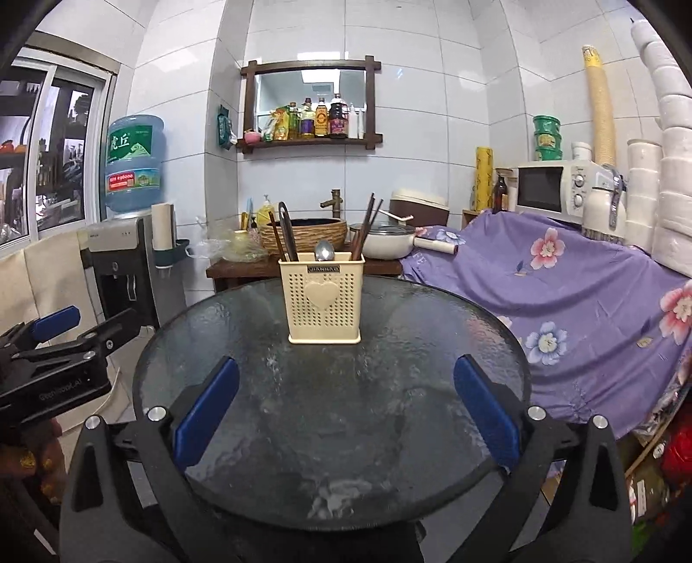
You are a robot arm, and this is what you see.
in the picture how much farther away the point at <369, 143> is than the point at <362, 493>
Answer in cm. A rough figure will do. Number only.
107

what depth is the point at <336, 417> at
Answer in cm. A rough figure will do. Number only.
31

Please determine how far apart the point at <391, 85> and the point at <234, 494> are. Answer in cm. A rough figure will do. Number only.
171

